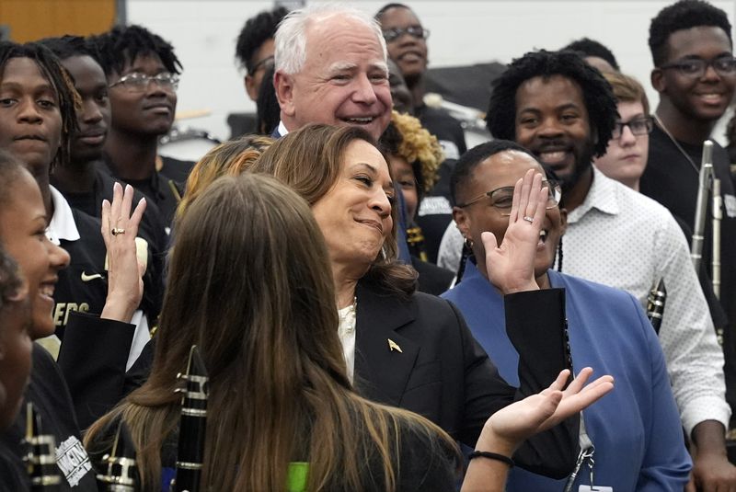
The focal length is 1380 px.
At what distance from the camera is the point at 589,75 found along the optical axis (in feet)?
17.2

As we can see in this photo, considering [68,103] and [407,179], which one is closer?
[68,103]

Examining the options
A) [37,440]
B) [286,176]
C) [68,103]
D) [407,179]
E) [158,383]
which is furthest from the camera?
[407,179]

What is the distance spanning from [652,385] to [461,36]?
6729mm

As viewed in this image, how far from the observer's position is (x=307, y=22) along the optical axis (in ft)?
15.8

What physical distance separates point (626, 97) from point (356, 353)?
10.2 feet

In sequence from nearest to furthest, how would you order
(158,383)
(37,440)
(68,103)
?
(37,440) < (158,383) < (68,103)

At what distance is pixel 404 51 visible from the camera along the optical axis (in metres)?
7.67

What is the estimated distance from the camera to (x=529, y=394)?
338 cm

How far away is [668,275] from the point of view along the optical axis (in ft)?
15.8

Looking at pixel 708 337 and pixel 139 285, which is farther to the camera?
pixel 708 337

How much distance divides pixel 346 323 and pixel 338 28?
64.3 inches

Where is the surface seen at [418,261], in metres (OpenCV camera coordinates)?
(0.19, 0.06, 5.18)

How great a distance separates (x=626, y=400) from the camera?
384 centimetres

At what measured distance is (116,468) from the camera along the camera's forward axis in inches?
97.7

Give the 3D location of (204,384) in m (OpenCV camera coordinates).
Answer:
(-0.29, 0.25, 2.45)

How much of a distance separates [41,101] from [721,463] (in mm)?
2566

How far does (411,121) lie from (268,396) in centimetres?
331

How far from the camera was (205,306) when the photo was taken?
2.63 meters

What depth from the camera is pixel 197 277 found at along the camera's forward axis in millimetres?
2631

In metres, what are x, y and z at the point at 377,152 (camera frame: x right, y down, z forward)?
(0.02, -0.23, 3.46)

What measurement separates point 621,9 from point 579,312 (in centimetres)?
664

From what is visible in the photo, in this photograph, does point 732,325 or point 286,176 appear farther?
point 732,325
